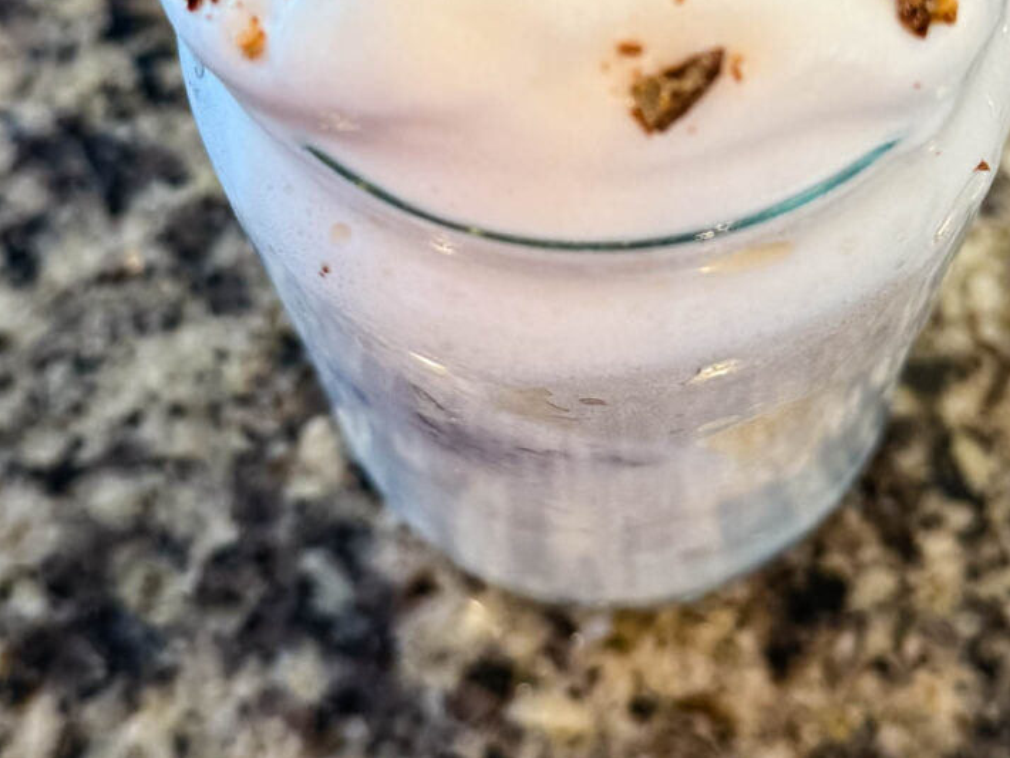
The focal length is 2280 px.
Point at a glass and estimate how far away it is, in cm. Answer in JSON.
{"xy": [619, 349], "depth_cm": 21.5}
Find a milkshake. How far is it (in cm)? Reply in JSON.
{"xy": [606, 49], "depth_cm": 20.1}
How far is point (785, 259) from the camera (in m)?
0.216
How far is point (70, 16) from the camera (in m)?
0.337
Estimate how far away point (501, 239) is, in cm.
20.6
